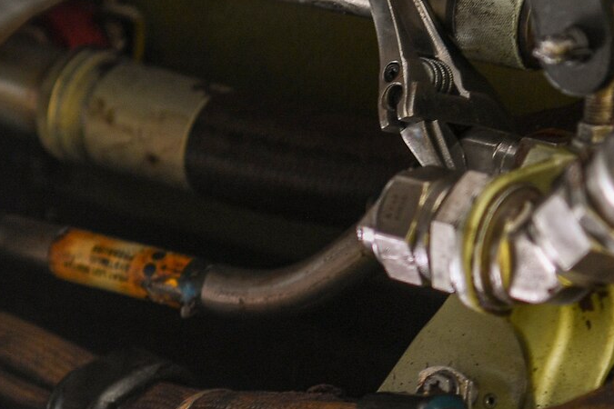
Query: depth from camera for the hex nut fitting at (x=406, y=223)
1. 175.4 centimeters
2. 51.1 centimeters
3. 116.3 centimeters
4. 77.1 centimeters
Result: 2
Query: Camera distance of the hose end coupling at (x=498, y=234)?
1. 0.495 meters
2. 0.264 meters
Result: 1
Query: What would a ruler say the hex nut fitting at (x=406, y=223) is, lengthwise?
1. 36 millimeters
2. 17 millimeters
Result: 1
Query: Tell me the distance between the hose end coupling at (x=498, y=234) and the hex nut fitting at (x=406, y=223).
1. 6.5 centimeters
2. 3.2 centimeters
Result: 2
